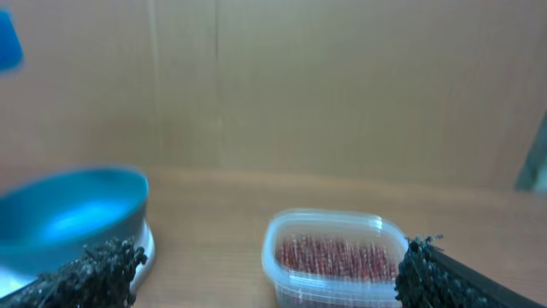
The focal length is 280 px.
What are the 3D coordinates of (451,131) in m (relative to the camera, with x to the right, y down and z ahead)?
(0.378, -0.044, 0.576)

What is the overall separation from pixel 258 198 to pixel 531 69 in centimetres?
57.1

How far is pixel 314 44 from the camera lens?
0.547 meters

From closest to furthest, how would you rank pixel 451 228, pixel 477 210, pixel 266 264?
1. pixel 266 264
2. pixel 451 228
3. pixel 477 210

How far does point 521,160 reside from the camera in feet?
1.910

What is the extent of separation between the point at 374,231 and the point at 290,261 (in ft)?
0.373

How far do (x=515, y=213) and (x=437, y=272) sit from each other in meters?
0.587

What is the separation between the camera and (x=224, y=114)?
61.6cm

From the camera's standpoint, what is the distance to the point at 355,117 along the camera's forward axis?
0.587 m

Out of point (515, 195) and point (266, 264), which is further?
point (515, 195)

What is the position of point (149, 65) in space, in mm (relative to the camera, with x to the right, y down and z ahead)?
(-263, -187, 595)

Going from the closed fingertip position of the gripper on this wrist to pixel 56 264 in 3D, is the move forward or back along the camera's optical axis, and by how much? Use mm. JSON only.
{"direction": "forward", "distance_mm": 167}

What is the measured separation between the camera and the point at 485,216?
1.614ft

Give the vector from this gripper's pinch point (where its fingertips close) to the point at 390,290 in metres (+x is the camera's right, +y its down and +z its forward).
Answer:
(0.105, 0.087, 0.147)

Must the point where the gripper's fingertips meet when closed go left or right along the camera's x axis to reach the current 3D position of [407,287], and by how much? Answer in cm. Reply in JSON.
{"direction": "right", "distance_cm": 4.6}

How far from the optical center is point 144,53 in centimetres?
58.7

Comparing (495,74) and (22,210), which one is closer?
(22,210)

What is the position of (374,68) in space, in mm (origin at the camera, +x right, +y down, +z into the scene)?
(206, -166, 550)

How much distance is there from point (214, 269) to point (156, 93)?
423 mm

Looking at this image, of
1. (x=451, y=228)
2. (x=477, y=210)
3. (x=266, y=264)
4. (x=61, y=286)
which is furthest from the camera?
(x=477, y=210)

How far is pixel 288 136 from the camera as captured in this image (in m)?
0.617

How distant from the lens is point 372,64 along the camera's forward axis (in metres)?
0.548

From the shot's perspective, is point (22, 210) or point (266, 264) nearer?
point (266, 264)

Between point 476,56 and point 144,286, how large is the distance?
67.0 centimetres

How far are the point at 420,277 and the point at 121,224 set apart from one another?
29.4 centimetres

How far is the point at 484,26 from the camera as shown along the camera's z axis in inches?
19.85

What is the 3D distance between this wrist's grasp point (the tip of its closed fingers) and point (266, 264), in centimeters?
19.4
